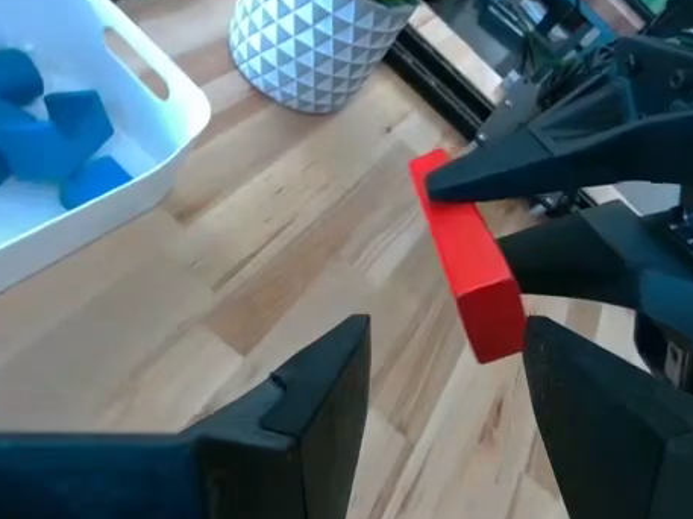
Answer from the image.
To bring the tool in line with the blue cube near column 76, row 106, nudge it left.
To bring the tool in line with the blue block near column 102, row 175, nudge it left.
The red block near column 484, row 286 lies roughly 14mm from the fingertips.
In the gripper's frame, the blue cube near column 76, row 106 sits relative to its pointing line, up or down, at 38mm up.
